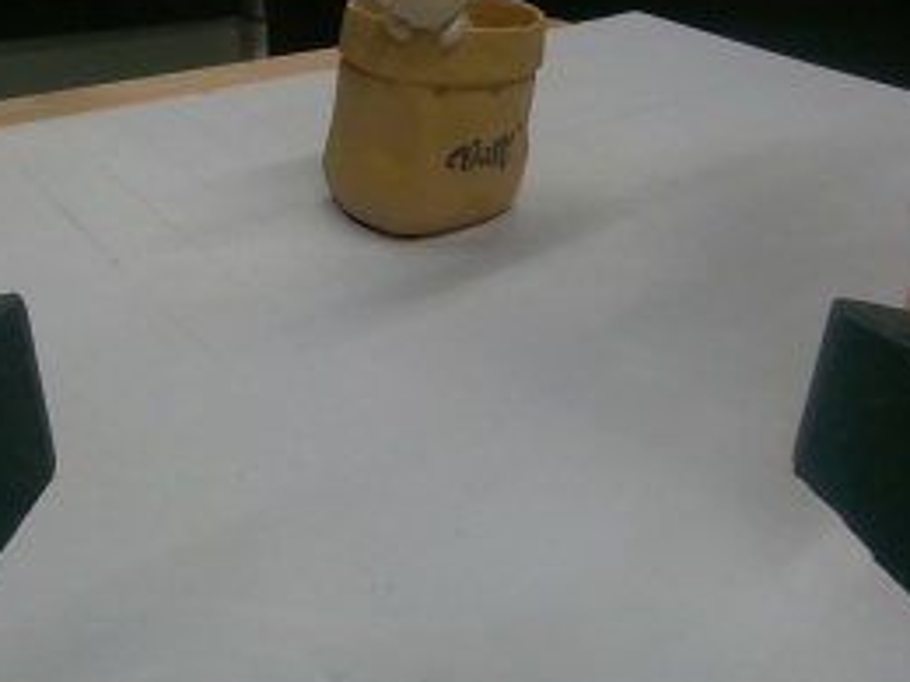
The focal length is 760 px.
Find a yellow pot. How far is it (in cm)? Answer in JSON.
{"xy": [432, 117], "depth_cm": 27.2}
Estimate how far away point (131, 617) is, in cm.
16.0
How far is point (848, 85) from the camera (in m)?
0.508
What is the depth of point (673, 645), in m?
0.163
